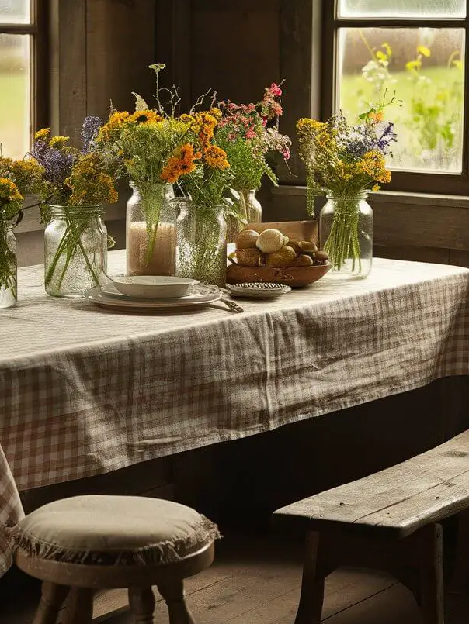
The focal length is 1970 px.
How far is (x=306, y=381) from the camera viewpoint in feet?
16.7

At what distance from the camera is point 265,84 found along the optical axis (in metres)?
6.97

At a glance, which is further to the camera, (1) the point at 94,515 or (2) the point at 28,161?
(2) the point at 28,161

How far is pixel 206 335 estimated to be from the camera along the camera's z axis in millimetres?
4612

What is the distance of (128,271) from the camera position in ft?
17.1

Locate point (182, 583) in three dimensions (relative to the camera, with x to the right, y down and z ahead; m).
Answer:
(-0.10, 0.51, 3.65)

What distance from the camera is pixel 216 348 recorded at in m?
4.66

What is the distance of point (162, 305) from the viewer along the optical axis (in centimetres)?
476

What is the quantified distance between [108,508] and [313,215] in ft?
7.81

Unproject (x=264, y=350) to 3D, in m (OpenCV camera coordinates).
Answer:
(0.07, 0.10, 4.85)

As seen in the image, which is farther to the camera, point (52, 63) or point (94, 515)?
point (52, 63)

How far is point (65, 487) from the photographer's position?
17.3ft

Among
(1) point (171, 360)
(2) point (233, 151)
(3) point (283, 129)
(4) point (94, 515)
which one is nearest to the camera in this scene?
(4) point (94, 515)

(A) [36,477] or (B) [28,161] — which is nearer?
(A) [36,477]

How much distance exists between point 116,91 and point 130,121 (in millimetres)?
1875

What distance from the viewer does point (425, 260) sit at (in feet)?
21.5

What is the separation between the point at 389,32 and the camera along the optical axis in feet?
21.9

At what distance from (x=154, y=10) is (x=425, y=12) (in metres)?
1.04

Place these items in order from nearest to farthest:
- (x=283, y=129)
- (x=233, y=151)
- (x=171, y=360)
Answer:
(x=171, y=360)
(x=233, y=151)
(x=283, y=129)

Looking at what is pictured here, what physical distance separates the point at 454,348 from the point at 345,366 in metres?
0.77

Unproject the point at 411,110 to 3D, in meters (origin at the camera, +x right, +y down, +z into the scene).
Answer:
(0.60, -0.68, 6.63)

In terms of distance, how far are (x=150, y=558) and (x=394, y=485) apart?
48.2 inches

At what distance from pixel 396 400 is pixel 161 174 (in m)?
1.85
